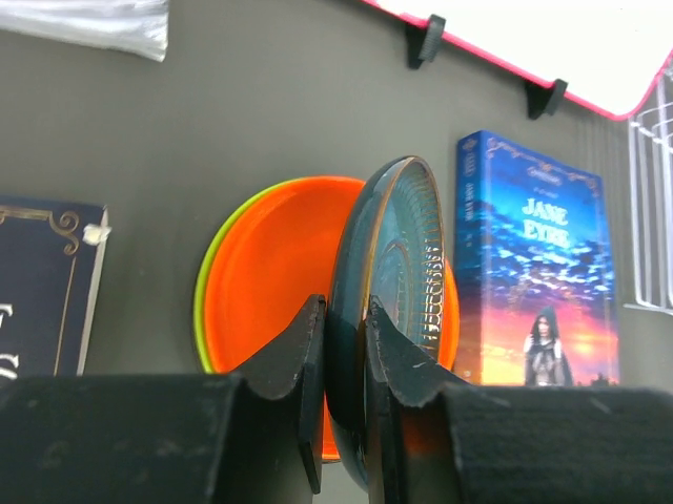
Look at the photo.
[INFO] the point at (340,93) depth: 287 millimetres
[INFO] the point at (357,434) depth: 109 millimetres
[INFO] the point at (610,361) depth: 332 millimetres
